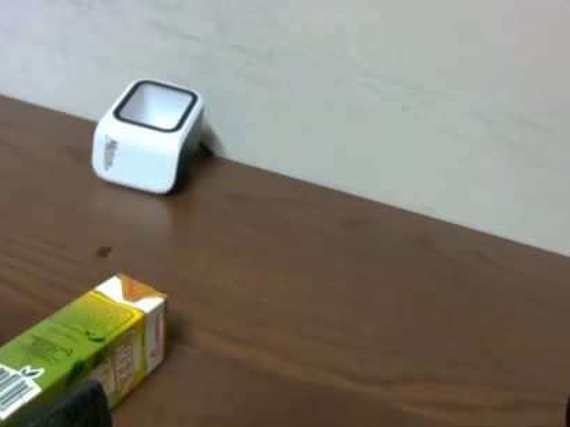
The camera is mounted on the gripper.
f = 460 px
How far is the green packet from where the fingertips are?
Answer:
From the end effector fingertips to the green packet it is 0.181 meters.
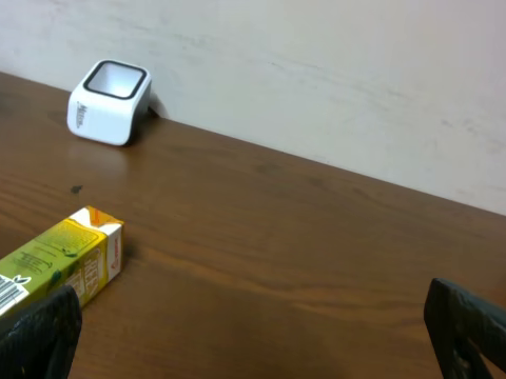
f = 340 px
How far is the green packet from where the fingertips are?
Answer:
From the end effector fingertips to the green packet it is 0.179 meters.
